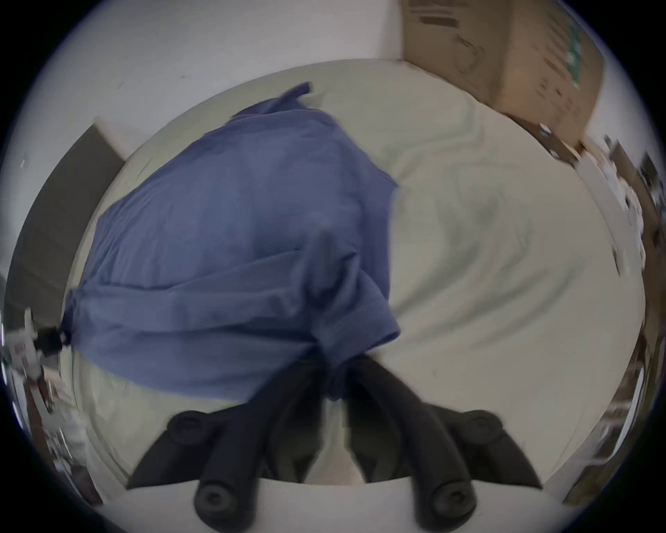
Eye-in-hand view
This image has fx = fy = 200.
camera range to the point at (282, 143) (cm) = 20
the point at (386, 296) depth (from camera) (cm) = 12
the point at (287, 220) z distance from camera (cm) = 16
distance the point at (386, 138) to the point at (282, 143) (cm) = 12
the point at (172, 213) camera range (cm) = 19
the point at (272, 135) range from camera (cm) = 21
viewer distance to the point at (375, 112) (cm) = 22
the point at (386, 138) distance to camera (cm) = 19
